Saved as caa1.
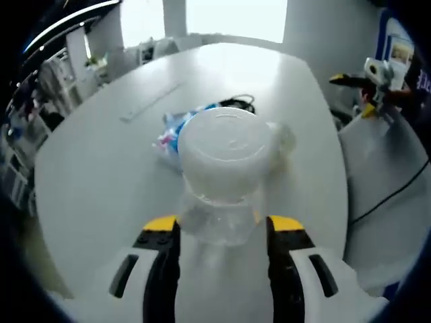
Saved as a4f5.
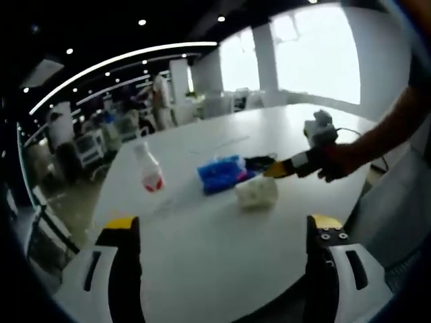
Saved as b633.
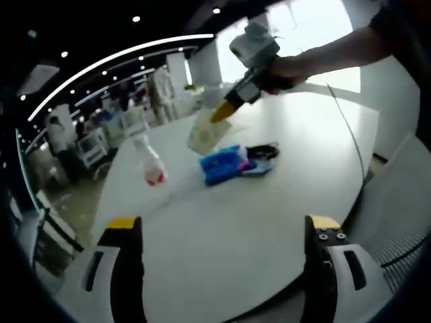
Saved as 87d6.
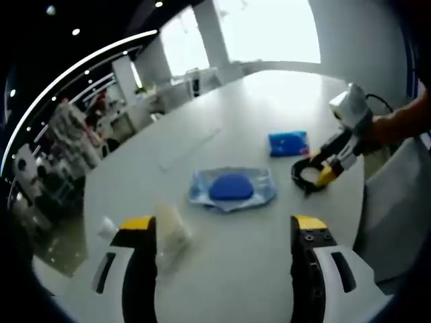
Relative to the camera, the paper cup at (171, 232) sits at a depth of 8.5 inches.
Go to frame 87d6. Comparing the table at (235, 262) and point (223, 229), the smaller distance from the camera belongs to the table at (235, 262).
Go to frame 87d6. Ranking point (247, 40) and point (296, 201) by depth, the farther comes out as point (247, 40).
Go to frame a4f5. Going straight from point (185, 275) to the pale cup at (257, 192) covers 8.6 inches.
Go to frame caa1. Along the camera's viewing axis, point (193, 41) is 48.7 inches out.
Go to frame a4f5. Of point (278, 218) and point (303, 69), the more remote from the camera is point (303, 69).
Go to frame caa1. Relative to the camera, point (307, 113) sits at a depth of 15.0 inches.
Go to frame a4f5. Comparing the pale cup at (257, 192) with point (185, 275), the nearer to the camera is point (185, 275).
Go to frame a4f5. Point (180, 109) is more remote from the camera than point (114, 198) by 99.1 inches.
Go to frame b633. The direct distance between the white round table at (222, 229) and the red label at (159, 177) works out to 7.0 inches.
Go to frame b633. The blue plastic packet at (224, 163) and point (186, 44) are 219.6 inches apart.
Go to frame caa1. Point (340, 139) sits 12.6 inches from the camera.
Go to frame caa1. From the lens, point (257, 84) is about 19.6 inches away.
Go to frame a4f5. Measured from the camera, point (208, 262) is 8.0 inches away.
